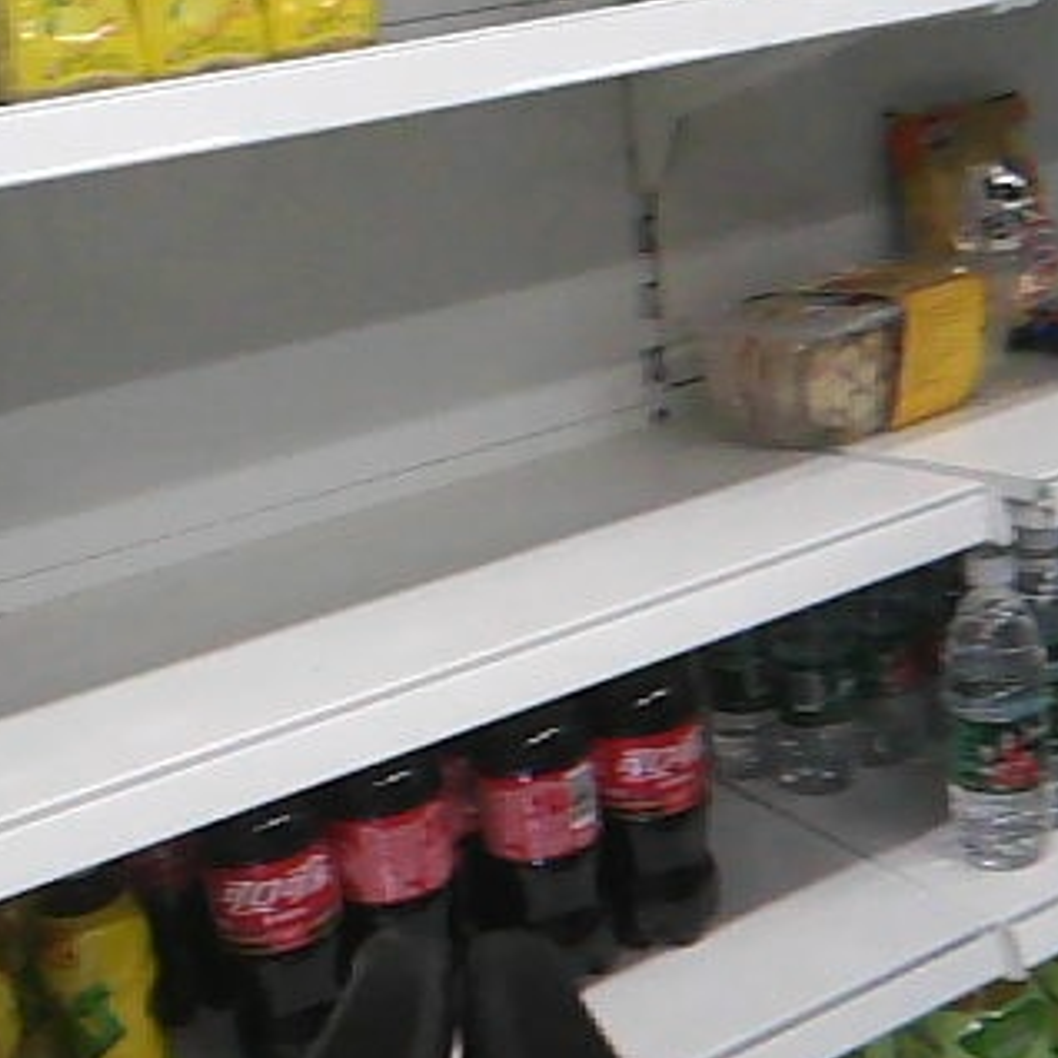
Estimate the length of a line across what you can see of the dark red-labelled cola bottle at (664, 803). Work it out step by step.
True size ≈ 6.8 cm
Endpoints: (604, 808), (707, 800)
Apparent size = √((707 - 604)² + (808 - 800)²) = 103 px
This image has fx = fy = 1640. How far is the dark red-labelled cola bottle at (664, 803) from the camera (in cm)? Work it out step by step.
Depth = focal length × true size / apparent size = 1640 × 6.8 / 103 = 108.3 cm
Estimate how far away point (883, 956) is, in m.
1.066
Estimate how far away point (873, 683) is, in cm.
128.3
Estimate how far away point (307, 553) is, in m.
1.058
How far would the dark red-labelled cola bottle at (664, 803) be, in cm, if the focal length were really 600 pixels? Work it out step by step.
Depth = focal length × true size / apparent size = 600 × 6.8 / 103 = 39.6 cm
